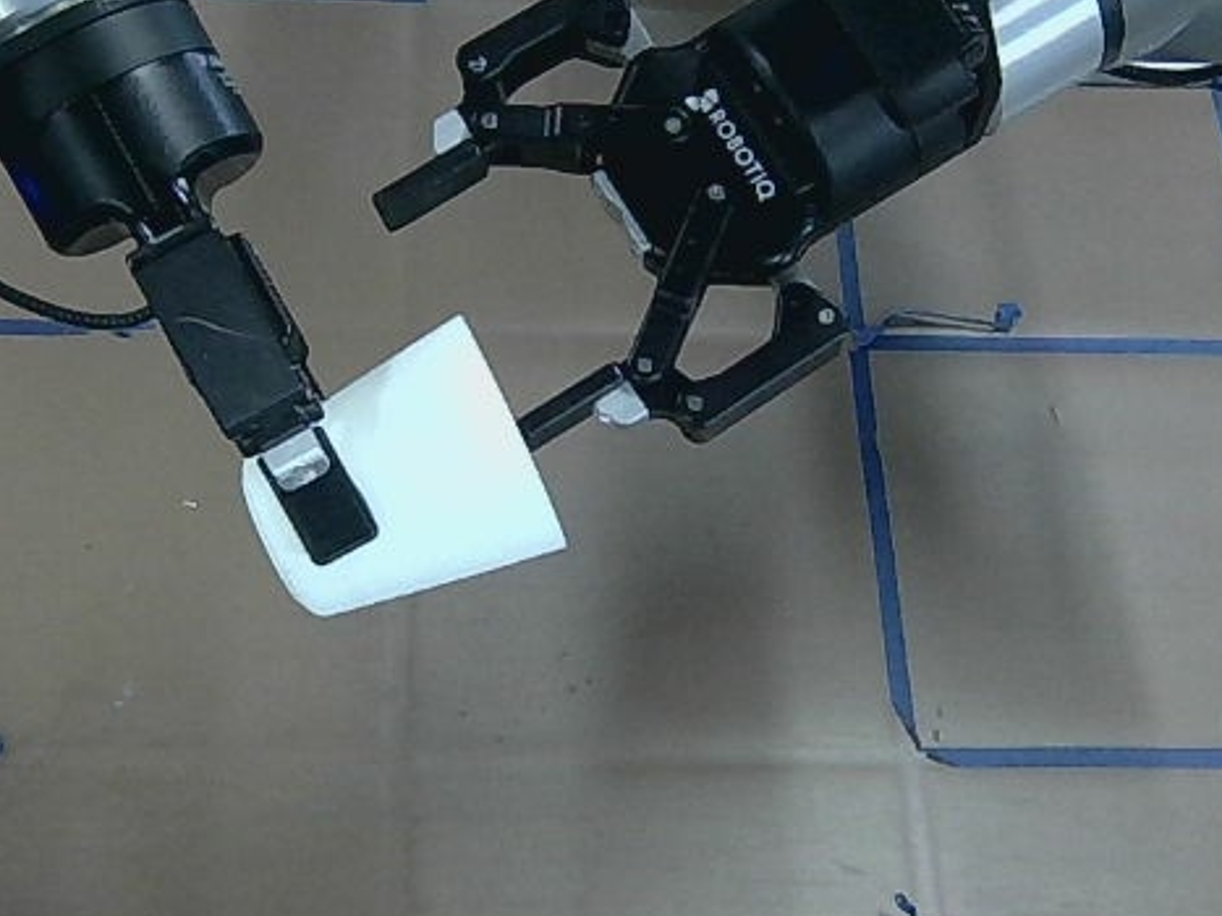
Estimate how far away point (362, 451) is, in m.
0.552
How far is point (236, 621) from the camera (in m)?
0.882
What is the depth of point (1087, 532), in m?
0.936
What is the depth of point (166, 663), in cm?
86.8
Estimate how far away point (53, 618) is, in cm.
88.0
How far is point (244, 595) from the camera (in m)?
0.893
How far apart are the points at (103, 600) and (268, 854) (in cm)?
15.7
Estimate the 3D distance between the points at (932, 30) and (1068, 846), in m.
0.484
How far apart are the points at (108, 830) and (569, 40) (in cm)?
44.3
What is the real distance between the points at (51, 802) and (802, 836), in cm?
34.5
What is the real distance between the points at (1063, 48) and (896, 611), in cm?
39.8
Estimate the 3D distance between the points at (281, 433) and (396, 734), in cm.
35.1
